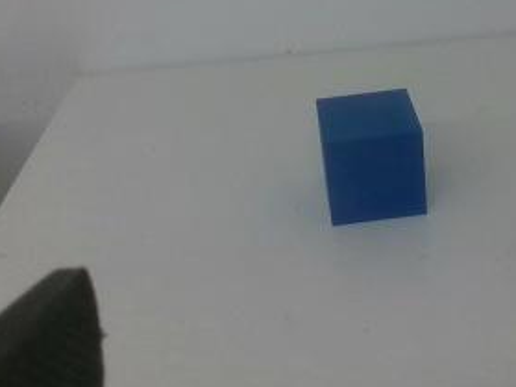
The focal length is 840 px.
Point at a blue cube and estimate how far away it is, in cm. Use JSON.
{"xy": [372, 156], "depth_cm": 41.8}
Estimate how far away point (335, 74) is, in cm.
61.1
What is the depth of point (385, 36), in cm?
64.0
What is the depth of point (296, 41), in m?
0.64
